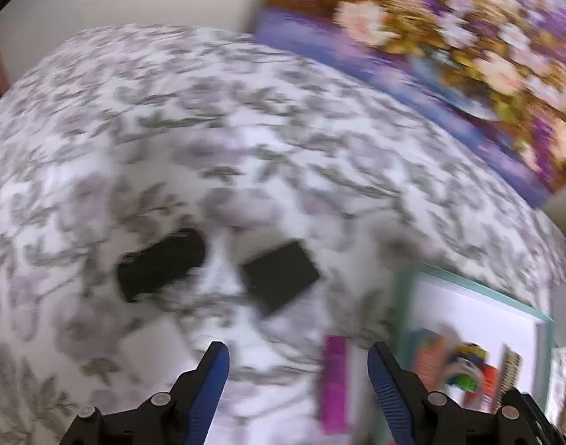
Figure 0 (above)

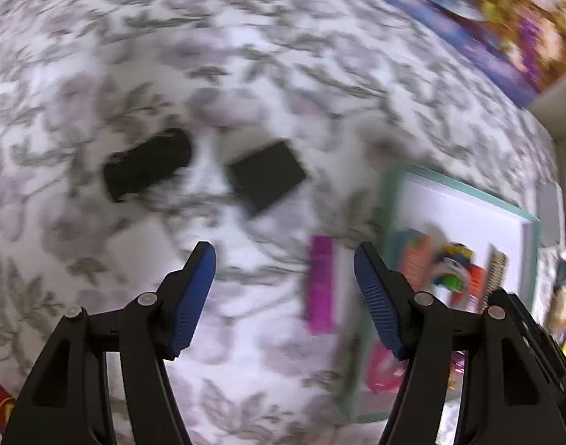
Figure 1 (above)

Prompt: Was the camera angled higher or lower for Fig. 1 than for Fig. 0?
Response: lower

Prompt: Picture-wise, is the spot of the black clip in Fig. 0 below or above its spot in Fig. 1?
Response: below

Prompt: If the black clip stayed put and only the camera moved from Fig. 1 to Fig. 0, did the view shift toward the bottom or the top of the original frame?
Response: the top

